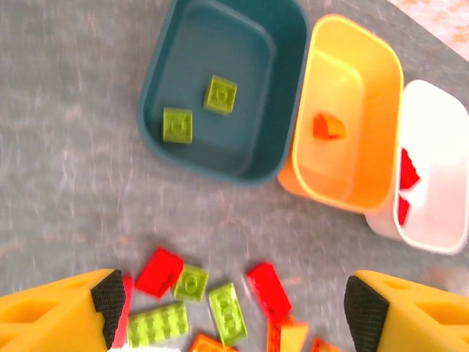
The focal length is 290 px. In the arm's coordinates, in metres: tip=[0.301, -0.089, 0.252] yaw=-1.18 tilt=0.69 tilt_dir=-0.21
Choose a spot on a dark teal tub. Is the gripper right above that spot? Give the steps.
Dark teal tub: at (242, 44)
Where the gripper would land: (143, 231)
Error right in the picture ≈ 0.121 m
Error up in the picture ≈ 0.241 m
Picture right, in the arm's axes = (cos(yaw), sin(yaw)) = (cos(-1.18), sin(-1.18)) = (0.381, -0.925)
Picture up, in the arm's axes = (-sin(yaw), cos(yaw)) = (0.925, 0.381)
Move = error right × picture right + error up × picture up = 0.121 × (0.381, -0.925) + 0.241 × (0.925, 0.381) = (0.269, -0.020) m
Goal = tip + move = (0.301, -0.089) + (0.269, -0.020) = (0.570, -0.109) m
Distance to move = √(0.269² + (-0.020)²) = 0.270 m
Lined up (within 0.02 m)? 0.270 ≥ 0.02, so no
